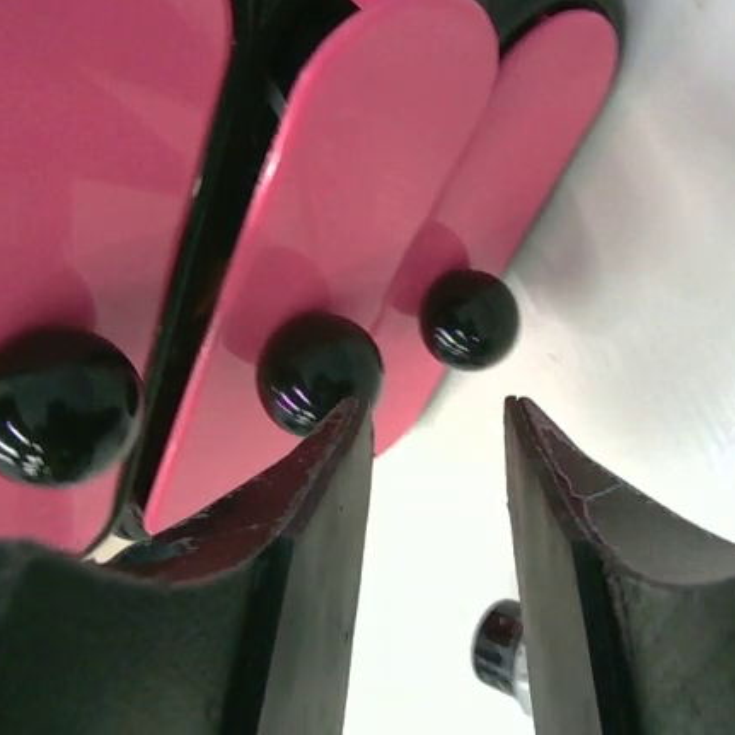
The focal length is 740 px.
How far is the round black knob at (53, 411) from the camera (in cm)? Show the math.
Real size ≈ 2.8 cm
Endpoints: (53, 331), (53, 485)
Size in the image = 485 − 331 = 154 px
Distance from the camera = focal length × real size ÷ size in the image = 740 × 2.8 ÷ 154 = 13.5 cm
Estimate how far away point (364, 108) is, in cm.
14.7
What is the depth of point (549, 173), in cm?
21.8
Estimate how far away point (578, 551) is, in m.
0.074
